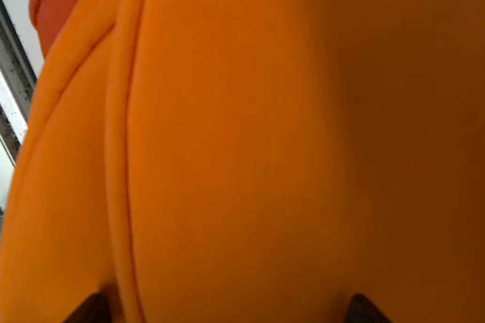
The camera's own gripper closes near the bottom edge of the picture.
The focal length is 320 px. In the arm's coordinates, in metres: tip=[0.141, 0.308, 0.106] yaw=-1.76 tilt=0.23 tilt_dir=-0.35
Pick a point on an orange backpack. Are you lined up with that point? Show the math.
Orange backpack: at (267, 163)
Spot straight below the gripper: (232, 318)
Error right in the picture ≈ 0.007 m
Error up in the picture ≈ 0.048 m
Picture right, in the arm's axes = (cos(yaw), sin(yaw)) = (cos(-1.76), sin(-1.76)) = (-0.188, -0.982)
Picture up, in the arm's axes = (-sin(yaw), cos(yaw)) = (0.982, -0.188)
Move = error right * picture right + error up * picture up = 0.007 * (-0.188, -0.982) + 0.048 * (0.982, -0.188) = (0.046, -0.016) m
Target = tip + move = (0.141, 0.308) + (0.046, -0.016) = (0.187, 0.292) m
Length of the move = sqrt(0.046^2 + (-0.016)^2) = 0.049 m
Lined up (within 0.02 m)? 0.049 >= 0.02, so no
